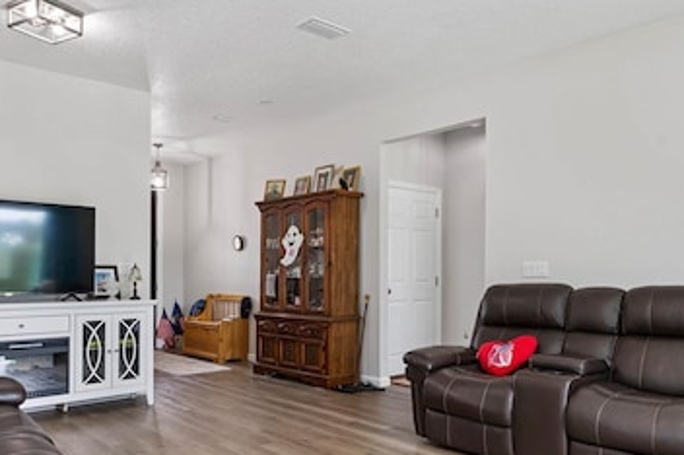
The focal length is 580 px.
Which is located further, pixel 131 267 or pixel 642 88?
pixel 131 267

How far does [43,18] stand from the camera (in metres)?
3.51

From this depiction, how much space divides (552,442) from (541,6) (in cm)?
257

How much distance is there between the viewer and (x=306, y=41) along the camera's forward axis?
4.25m

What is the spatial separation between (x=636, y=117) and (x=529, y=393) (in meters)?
2.04

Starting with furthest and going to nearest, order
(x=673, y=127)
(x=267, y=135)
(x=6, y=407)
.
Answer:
(x=267, y=135) → (x=673, y=127) → (x=6, y=407)

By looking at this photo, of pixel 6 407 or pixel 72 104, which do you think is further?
pixel 72 104

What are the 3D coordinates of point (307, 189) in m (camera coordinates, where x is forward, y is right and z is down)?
(6.31, -0.37, -0.39)

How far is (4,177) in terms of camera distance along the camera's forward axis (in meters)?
4.59

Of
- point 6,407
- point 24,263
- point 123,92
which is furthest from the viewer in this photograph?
point 123,92

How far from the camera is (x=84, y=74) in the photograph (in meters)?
4.93

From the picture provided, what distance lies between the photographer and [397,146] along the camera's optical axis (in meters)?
5.83

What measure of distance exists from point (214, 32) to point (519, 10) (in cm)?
200

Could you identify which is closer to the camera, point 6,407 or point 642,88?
point 6,407

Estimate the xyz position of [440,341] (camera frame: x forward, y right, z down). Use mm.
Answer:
(6288, 1073, 1260)

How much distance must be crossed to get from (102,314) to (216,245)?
330cm

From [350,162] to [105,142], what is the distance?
2.33 meters

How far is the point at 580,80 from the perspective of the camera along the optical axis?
13.9 feet

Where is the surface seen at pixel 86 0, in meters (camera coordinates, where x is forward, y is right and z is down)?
(3.59, -1.54, -1.35)

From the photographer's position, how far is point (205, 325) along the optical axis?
7.18 metres

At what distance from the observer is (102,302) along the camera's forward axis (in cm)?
458

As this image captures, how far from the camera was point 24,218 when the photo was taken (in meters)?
4.48

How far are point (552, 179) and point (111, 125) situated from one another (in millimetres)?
3743
